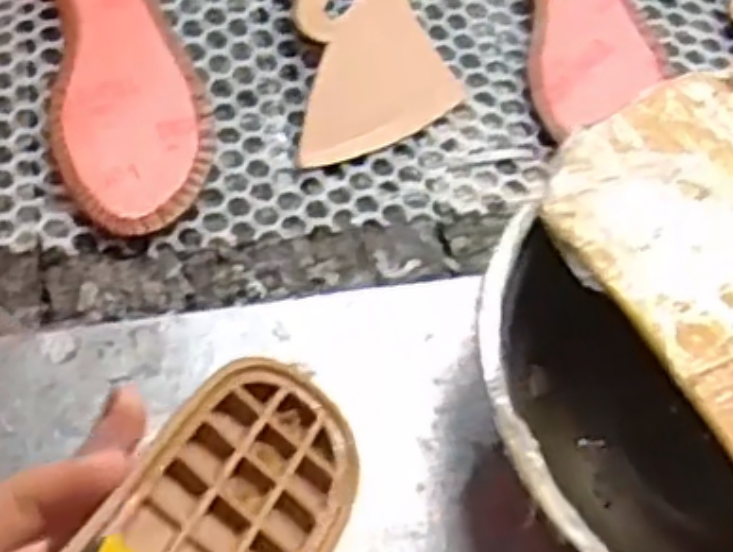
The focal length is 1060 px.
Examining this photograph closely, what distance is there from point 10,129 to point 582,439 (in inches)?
12.24

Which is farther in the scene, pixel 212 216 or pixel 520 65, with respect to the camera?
pixel 520 65

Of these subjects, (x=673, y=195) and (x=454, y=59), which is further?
(x=454, y=59)

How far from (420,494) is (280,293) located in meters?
0.123

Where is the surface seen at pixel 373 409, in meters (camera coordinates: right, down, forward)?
(0.003, 0.057, 0.456)

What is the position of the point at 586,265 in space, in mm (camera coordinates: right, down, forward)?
(86, -4, 422)

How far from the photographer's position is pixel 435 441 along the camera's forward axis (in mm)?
448

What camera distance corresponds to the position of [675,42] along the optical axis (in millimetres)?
628

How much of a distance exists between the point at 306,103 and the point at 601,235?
0.651ft

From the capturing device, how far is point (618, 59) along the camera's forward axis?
0.592 metres

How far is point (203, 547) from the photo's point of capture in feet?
0.872

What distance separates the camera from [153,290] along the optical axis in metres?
0.495

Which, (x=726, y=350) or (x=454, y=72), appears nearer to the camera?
(x=726, y=350)

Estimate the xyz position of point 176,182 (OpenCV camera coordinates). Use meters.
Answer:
(-0.093, -0.046, 0.512)

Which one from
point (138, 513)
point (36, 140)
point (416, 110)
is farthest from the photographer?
point (416, 110)

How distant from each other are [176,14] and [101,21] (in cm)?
4.4

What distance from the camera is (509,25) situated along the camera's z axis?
0.623 meters

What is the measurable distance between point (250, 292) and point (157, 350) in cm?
6.8

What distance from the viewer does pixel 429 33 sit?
1.992 ft

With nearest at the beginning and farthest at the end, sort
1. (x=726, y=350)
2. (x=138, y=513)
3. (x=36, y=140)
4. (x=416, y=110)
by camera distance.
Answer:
(x=138, y=513) < (x=726, y=350) < (x=36, y=140) < (x=416, y=110)

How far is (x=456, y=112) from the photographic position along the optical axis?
1.905 feet

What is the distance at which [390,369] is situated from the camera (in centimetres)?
46.8

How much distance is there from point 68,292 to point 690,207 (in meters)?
0.277
